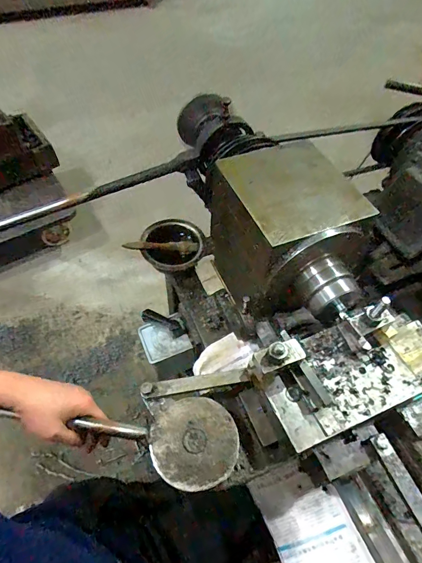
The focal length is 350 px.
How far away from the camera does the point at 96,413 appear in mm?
426

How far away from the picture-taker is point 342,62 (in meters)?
0.755

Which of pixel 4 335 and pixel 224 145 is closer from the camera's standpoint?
pixel 224 145

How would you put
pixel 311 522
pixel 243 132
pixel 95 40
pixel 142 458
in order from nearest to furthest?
pixel 95 40
pixel 311 522
pixel 243 132
pixel 142 458

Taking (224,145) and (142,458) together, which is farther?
(142,458)

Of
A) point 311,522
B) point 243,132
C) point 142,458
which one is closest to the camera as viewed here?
point 311,522

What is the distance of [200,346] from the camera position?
27.51 inches

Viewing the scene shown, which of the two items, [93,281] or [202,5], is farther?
[93,281]

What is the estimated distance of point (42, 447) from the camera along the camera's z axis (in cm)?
119.2

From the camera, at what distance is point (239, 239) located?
0.643 m

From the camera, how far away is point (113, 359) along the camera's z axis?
1.426 m

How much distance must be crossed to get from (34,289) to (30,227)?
0.280 metres

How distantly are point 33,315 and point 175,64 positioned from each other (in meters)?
1.308

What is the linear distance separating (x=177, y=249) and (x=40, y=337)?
100.7 cm

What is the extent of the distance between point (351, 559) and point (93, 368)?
3.760 ft

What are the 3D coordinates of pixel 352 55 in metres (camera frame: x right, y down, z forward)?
(0.294, -0.469, 0.749)

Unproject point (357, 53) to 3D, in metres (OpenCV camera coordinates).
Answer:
(0.306, -0.476, 0.753)

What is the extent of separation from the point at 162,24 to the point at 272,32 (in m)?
0.296

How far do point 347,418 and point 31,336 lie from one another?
140.7 centimetres

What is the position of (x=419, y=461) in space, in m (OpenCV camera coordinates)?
(0.268, 0.232, 0.458)

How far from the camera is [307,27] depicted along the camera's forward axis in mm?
656

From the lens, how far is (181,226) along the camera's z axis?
0.767 m

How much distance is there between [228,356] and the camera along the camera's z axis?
2.046ft
